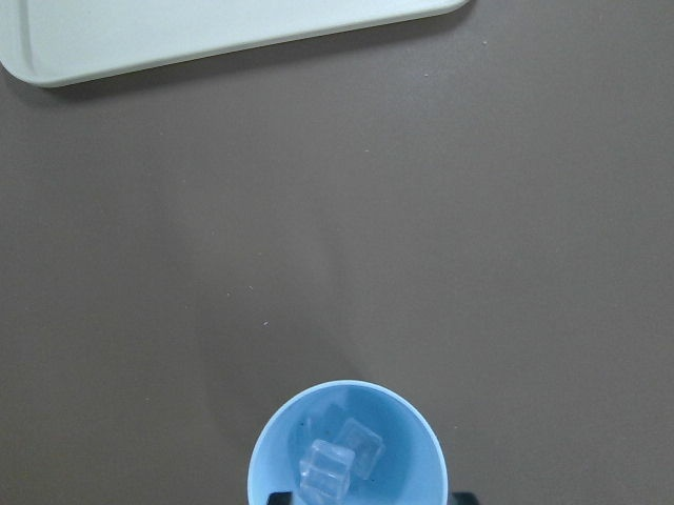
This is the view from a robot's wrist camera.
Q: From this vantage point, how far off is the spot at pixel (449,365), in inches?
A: 10.7 inches
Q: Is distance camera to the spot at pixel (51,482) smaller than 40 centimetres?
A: yes
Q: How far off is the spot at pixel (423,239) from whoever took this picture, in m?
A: 0.284 metres
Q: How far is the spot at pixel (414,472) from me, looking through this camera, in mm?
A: 222 millimetres
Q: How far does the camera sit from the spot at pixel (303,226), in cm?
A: 28.7 centimetres
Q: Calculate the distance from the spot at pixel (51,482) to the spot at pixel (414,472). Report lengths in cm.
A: 20.0 centimetres
